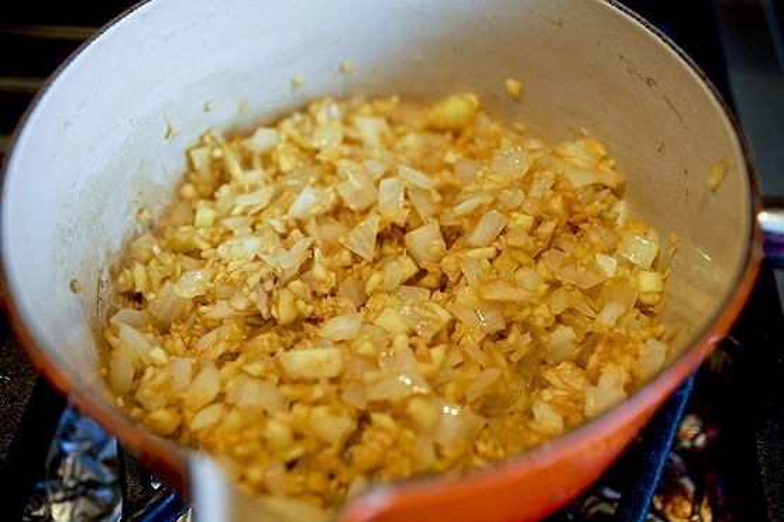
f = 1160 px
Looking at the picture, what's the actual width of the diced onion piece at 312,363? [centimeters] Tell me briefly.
1 centimetre, roughly.
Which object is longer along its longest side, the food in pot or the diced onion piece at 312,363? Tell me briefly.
The food in pot, by longest dimension.
